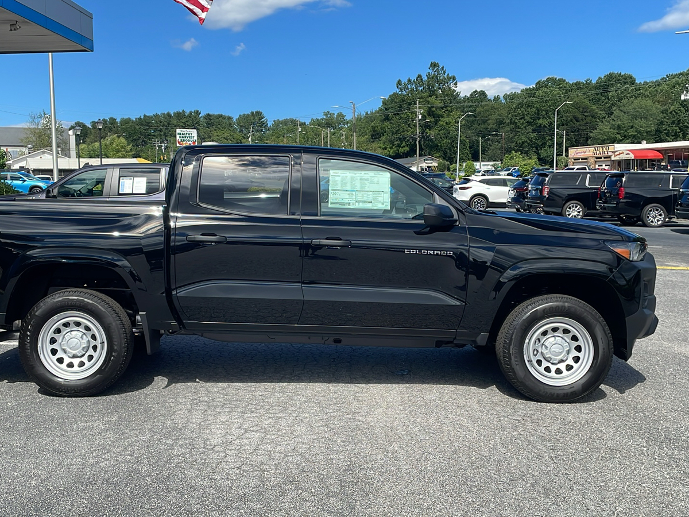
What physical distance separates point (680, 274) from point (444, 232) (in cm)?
846

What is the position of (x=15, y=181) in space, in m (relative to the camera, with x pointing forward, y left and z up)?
(39.43, 19.23, 4.48)

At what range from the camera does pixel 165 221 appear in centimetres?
516

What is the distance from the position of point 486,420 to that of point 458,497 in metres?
1.26

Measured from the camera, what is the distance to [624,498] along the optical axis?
12.4ft

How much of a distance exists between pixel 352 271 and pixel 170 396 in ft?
5.63

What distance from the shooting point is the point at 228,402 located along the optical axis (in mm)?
5201

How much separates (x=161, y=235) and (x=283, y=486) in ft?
7.23

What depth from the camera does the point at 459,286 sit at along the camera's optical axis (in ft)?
17.2

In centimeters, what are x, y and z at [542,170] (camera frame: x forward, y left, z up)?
(2917, -812, 361)

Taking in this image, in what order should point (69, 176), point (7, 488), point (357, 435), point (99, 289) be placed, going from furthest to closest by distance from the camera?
point (69, 176), point (99, 289), point (357, 435), point (7, 488)

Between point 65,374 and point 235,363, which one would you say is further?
point 235,363

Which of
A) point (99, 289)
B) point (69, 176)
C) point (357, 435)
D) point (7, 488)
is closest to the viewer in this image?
point (7, 488)

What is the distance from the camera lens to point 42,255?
5085 mm

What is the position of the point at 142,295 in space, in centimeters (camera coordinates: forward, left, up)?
(517, 153, -28)

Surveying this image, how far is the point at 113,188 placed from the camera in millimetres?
11725

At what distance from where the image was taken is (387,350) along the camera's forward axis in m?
6.99

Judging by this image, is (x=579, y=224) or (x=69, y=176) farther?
(x=69, y=176)

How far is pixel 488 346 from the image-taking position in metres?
6.28

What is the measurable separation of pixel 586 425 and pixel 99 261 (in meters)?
3.69

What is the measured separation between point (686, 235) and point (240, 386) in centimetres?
1804

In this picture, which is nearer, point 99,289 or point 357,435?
point 357,435

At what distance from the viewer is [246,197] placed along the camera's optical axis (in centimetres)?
535
